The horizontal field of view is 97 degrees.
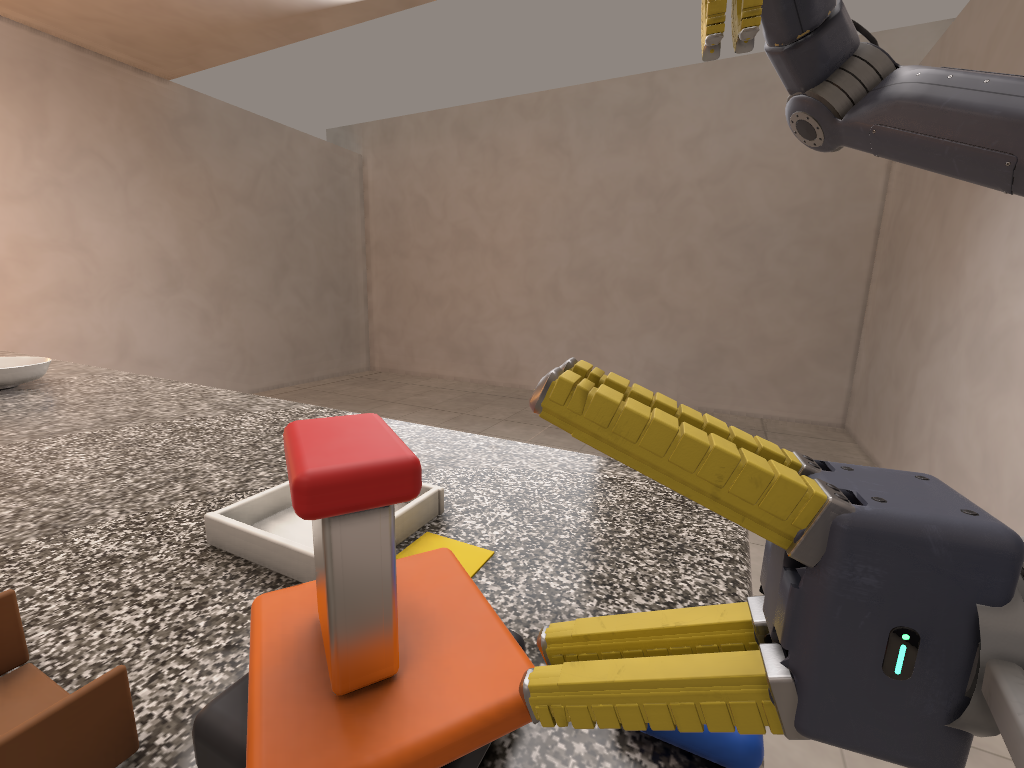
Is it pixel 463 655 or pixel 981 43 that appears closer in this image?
pixel 463 655

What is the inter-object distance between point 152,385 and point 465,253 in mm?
4825

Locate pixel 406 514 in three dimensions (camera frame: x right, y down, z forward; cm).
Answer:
(-12.0, 14.8, 51.2)

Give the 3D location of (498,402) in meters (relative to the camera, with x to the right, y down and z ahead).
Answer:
(-0.150, 0.205, 5.010)

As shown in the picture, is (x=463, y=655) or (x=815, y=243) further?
(x=815, y=243)

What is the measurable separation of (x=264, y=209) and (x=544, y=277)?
323.0 centimetres

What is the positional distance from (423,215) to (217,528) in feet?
19.74

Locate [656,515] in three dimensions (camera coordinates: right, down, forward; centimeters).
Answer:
(18.8, 17.1, 58.8)

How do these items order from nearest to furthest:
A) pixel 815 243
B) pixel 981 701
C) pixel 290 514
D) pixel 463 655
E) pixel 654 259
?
pixel 981 701 → pixel 463 655 → pixel 290 514 → pixel 815 243 → pixel 654 259

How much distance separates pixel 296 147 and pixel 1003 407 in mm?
6407

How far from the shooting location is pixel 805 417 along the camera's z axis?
4.45 metres

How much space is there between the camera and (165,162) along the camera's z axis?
4124 millimetres

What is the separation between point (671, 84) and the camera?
4466 millimetres

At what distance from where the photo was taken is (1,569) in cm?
44.6

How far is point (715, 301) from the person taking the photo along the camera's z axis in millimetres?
4623

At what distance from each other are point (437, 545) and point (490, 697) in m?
0.27

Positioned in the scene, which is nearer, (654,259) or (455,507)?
(455,507)

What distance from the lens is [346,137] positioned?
627.0 cm

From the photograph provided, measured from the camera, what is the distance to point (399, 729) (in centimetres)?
22.3

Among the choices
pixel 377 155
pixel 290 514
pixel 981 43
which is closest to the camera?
pixel 290 514

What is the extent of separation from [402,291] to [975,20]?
18.562 feet

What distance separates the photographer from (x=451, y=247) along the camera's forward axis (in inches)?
230.16

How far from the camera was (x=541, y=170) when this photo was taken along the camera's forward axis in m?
5.17
